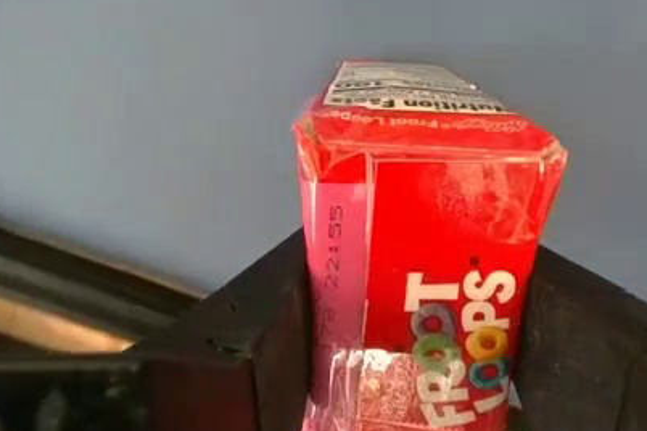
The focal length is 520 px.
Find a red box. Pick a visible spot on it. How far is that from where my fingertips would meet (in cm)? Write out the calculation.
Where the fingertips would meet: at (407, 247), depth ≈ 11.0 cm
Red box: at (427, 264), depth ≈ 7.6 cm
Ahead = object depth − fingertip depth = 7.6 − 11.0 = -3.4 cm
Right of the fingertips ≈ 0.0 cm
Down from the fingertips ≈ -0.3 cm
Total distance = √(ahead² + right² + down²) = √((-3.4)² + 0.0² + (-0.3)²) = 3.4 cm
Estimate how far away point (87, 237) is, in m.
0.228
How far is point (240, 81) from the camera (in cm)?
20.6
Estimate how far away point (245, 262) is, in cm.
22.8
